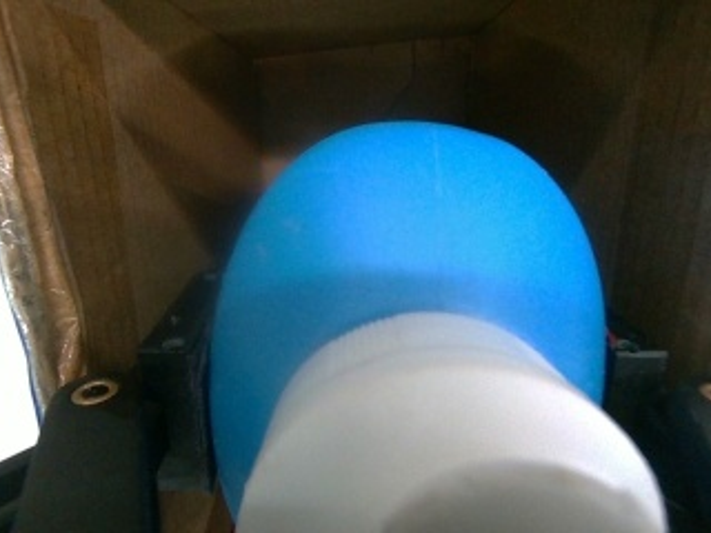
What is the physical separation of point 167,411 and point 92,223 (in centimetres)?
4.0

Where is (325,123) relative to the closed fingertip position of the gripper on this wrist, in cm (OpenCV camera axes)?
(-1.9, -8.3, 13.8)

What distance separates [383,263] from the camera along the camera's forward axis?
0.081 metres

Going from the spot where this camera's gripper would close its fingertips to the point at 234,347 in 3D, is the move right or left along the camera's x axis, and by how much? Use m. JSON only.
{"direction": "left", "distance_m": 0.025}

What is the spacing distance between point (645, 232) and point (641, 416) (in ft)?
0.128

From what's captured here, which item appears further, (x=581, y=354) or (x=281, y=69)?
(x=281, y=69)

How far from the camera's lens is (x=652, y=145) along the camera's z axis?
0.343ft

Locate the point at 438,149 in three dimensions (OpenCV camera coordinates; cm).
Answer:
(1.5, -2.1, 8.7)

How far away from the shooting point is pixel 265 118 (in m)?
0.249

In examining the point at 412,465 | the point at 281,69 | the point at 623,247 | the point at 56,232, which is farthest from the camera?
the point at 281,69

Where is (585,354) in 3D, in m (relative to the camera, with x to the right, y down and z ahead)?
(0.043, 0.016, 0.092)

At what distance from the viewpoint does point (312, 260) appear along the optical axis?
3.24 inches

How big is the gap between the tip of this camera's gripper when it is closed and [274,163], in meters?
0.161

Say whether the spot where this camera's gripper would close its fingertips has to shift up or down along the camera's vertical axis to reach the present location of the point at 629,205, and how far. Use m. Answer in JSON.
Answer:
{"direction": "up", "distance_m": 0.021}

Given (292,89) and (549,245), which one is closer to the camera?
(549,245)

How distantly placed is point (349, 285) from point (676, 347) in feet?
0.225

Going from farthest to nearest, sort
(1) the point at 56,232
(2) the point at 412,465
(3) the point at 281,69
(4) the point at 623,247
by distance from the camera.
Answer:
1. (3) the point at 281,69
2. (4) the point at 623,247
3. (1) the point at 56,232
4. (2) the point at 412,465

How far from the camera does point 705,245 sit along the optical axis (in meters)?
0.092

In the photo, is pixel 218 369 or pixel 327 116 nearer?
pixel 218 369

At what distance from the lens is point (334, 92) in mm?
247

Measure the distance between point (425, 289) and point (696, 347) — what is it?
56 millimetres

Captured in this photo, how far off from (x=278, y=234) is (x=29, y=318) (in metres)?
0.047

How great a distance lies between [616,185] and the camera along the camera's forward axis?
11.7cm

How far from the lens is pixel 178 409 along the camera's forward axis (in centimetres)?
8.7

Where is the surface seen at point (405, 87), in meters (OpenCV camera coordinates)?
(0.025, -0.091, 0.247)

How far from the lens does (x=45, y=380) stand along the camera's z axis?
0.279 feet

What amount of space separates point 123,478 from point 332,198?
53 mm
